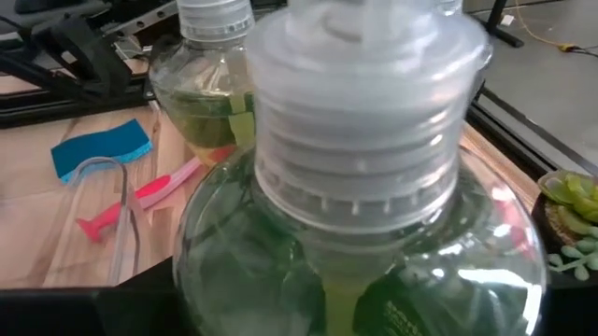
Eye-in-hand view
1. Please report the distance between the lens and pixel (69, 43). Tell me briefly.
Its depth is about 24.6 centimeters.
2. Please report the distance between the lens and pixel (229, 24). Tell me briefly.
Its depth is about 10.9 centimeters.
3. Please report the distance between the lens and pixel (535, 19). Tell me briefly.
Its depth is about 288.7 centimeters.
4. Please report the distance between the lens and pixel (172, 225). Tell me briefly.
Its depth is about 30.5 centimeters.
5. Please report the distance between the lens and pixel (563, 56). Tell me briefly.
Its depth is about 236.8 centimeters.
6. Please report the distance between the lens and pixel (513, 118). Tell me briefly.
Its depth is about 181.9 centimeters.
